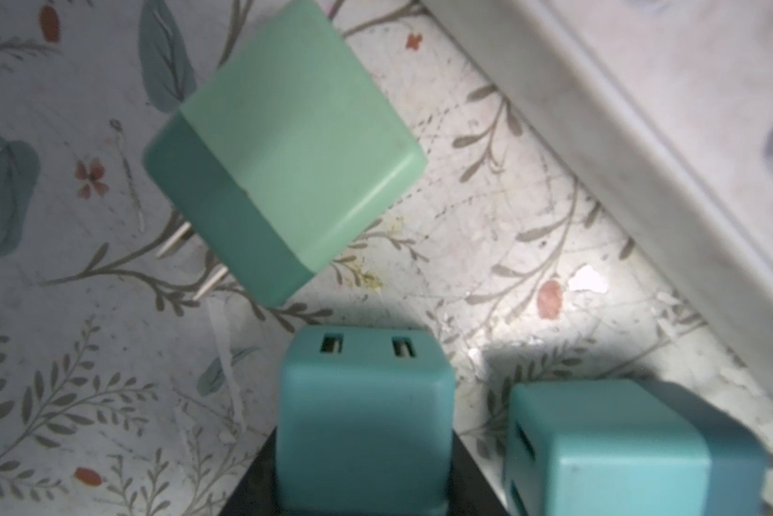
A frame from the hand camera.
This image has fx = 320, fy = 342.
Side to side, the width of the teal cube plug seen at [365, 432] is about 38 mm.
